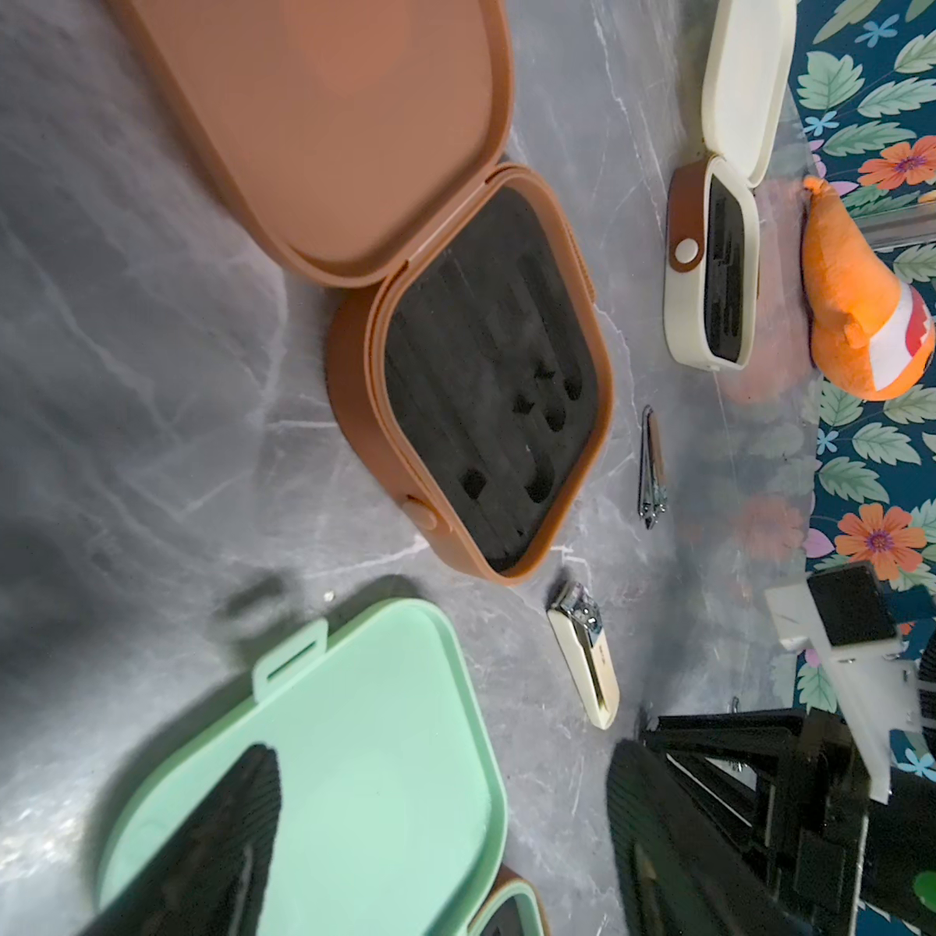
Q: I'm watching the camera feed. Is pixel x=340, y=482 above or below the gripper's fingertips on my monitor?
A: above
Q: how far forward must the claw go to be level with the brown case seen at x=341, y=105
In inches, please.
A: 3.1 in
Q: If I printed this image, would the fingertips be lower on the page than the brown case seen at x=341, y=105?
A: yes
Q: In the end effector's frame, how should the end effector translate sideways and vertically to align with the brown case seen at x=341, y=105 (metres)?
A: 0.026 m left, then 0.104 m up
